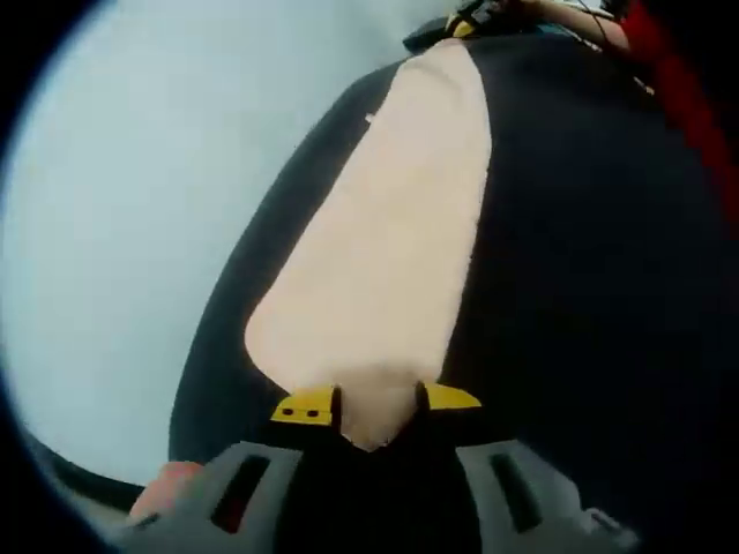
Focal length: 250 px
camera range to the spot at pixel <506, 106>: 7.4 inches
camera range to the spot at pixel <549, 140>: 5.6 inches
camera range to the spot at pixel <551, 211>: 4.8 inches
